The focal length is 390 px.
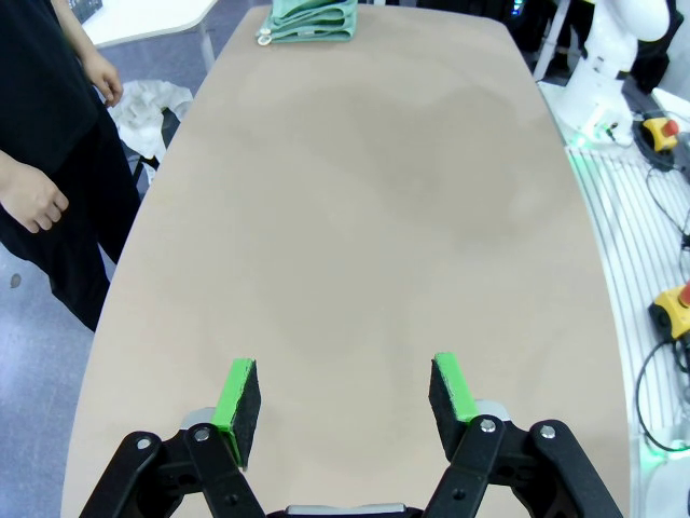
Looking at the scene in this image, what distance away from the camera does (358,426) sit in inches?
13.29

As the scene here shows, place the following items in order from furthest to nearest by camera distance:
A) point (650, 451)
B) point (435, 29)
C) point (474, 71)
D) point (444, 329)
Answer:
point (435, 29)
point (474, 71)
point (650, 451)
point (444, 329)

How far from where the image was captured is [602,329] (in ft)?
1.244

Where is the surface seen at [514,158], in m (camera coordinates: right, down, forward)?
(0.245, -0.155, 0.510)

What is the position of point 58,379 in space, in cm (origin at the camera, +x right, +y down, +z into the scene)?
(-110.6, 43.9, 119.3)

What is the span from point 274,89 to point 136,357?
1.489 ft

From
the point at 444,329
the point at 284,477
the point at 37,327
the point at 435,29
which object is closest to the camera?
the point at 284,477

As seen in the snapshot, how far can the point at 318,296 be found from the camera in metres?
0.403

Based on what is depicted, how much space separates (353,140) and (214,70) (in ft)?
1.074

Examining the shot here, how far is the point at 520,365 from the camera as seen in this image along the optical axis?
36.3 centimetres

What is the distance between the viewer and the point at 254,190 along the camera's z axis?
47.4 centimetres

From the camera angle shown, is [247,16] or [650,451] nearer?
[650,451]

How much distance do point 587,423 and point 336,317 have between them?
28.9 centimetres

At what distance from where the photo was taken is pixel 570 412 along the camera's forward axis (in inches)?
13.20

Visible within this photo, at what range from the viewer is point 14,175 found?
428mm

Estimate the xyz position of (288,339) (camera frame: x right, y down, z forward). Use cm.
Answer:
(-5.4, 7.2, 37.9)

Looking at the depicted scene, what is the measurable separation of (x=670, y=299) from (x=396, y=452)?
0.534 m

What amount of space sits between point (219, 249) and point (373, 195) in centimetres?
19.4

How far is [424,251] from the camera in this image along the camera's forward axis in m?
0.430

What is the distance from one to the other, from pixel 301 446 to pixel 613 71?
33.43 inches

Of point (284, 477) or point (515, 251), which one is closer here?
point (284, 477)

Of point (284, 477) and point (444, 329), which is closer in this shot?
point (284, 477)

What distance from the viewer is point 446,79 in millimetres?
603
